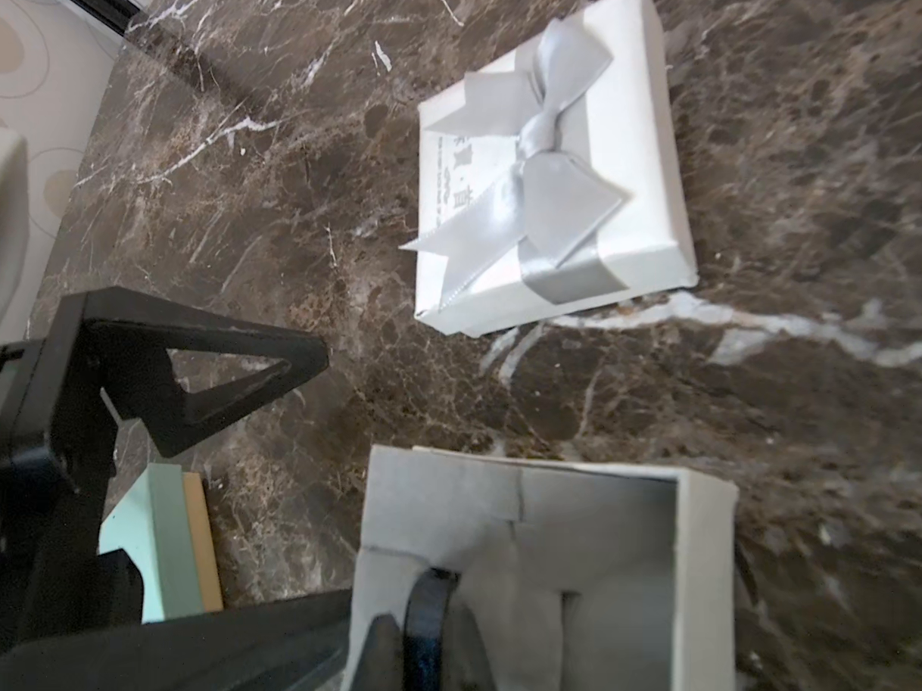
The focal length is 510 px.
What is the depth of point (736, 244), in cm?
13.5
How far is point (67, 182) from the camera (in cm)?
60.2
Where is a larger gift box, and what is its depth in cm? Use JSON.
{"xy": [633, 259], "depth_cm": 11.8}
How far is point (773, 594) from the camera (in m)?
0.113
